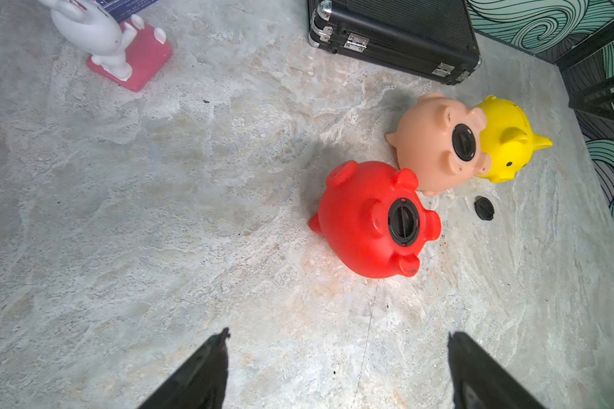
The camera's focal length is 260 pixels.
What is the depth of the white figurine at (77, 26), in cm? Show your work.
Real size: about 3.8 cm
Edges: (68, 40), (93, 2)
Size in the image = sqrt((93 - 68)^2 + (40 - 2)^2) = 45 px
Depth = focal length * real size / size in the image = 260 * 3.8 / 45 = 22.0 cm
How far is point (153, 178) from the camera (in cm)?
26.6
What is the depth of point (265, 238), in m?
0.289
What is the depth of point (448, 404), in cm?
31.6
